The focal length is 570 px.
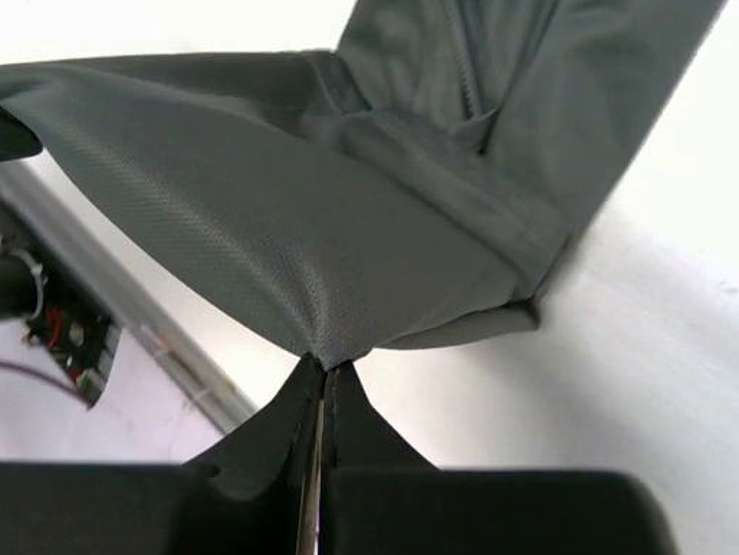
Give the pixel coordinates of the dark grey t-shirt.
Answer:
(381, 222)

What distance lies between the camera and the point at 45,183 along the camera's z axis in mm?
512

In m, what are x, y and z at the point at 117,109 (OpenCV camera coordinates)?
(-0.083, -0.055, 0.183)

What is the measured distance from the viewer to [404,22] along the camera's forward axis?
0.296 metres

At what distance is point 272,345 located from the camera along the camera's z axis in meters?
0.390

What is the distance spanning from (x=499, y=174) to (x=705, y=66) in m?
0.092

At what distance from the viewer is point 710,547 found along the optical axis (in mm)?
260

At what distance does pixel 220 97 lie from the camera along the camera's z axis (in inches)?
10.12

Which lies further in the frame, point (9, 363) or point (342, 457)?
point (9, 363)

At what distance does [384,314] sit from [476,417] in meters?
0.177

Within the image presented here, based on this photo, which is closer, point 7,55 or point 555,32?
point 555,32

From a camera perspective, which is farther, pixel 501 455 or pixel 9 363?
pixel 9 363

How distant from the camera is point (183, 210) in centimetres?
15.9

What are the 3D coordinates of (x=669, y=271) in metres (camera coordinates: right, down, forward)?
(0.134, -0.003, 0.254)

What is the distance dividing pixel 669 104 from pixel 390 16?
144 mm

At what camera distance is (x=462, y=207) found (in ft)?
0.883

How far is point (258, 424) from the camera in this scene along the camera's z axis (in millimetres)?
93

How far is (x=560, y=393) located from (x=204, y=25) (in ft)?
1.057
